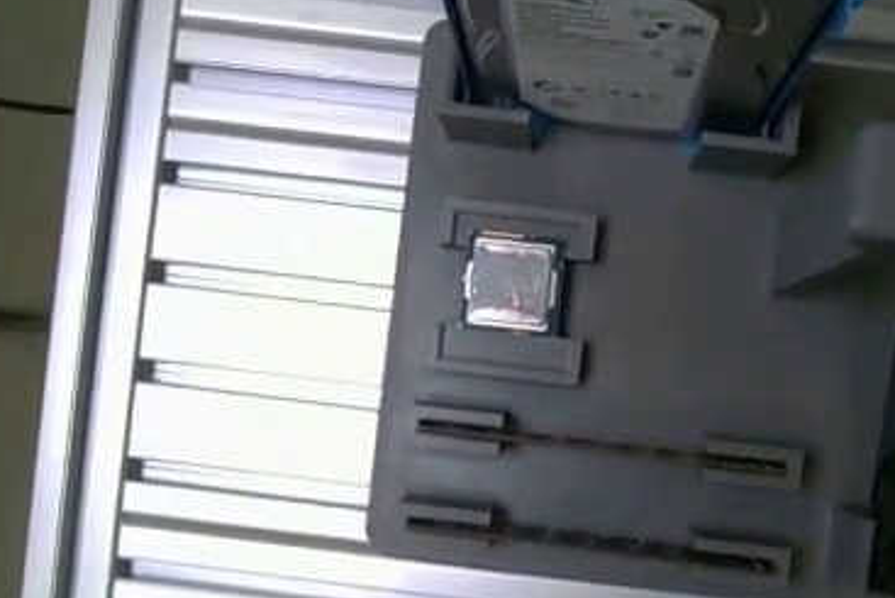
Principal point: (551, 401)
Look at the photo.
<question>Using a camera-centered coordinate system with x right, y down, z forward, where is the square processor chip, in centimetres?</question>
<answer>(-1.5, -4.7, 35.8)</answer>
